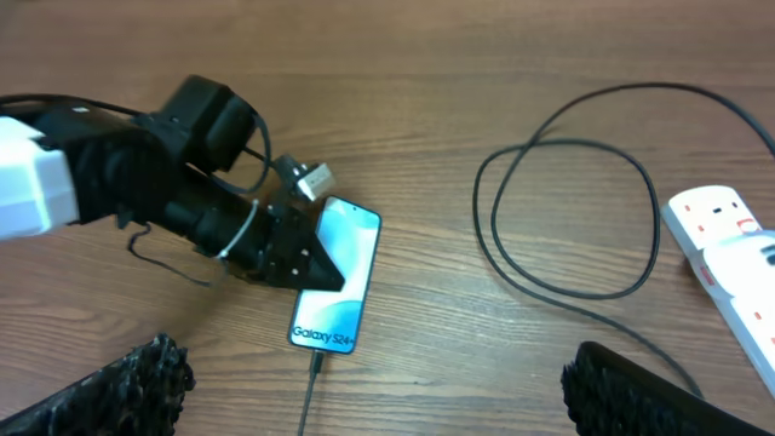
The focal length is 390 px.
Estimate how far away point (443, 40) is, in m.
0.544
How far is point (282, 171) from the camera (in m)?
0.387
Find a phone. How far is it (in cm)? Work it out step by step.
Pixel: (354, 248)
Endpoints: (319, 351), (354, 205)
Span in pixels = sqrt((354 - 319)^2 + (351 - 205)^2) = 150 px
Physical span ≈ 16.2 cm
Depth = focal length * physical span / span in pixels = 390 * 16.2 / 150 = 42.1 cm
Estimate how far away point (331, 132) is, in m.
0.526
